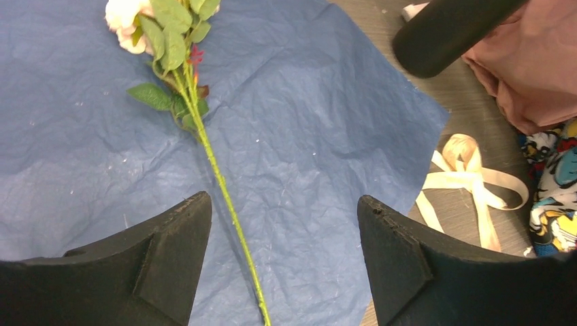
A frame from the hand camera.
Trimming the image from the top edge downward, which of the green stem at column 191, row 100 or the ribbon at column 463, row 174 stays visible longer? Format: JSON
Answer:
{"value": "the ribbon"}
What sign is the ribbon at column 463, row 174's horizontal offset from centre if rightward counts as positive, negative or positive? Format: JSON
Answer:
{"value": "positive"}
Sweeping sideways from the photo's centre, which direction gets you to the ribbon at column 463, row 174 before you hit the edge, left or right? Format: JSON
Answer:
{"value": "right"}
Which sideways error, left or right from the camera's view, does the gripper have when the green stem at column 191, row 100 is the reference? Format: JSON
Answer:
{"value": "right"}
